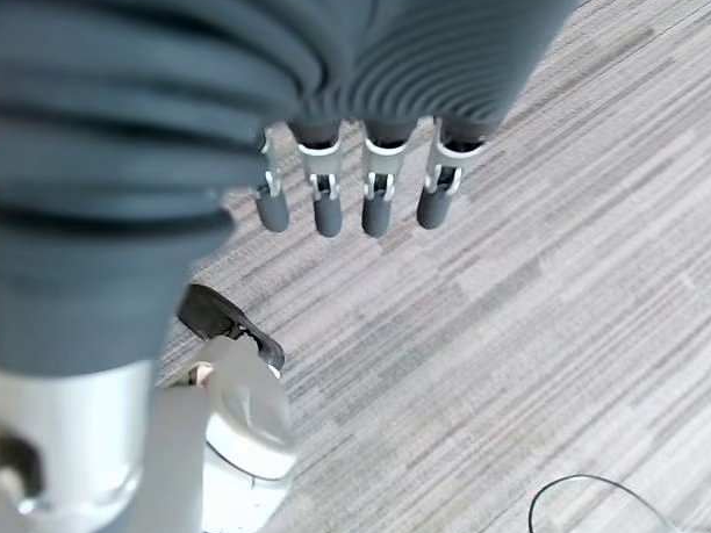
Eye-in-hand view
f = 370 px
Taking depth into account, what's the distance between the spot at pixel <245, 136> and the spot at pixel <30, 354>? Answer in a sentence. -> It's about 0.06m.
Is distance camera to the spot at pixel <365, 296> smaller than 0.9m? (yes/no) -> yes
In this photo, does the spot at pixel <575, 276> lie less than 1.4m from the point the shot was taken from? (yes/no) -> yes
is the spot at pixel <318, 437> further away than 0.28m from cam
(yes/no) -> yes
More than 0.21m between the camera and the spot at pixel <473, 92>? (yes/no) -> no
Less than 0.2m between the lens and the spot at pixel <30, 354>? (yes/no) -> yes
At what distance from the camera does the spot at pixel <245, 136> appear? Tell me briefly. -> Depth: 0.07m.
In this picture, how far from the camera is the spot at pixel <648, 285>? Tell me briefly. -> Depth: 0.71m.
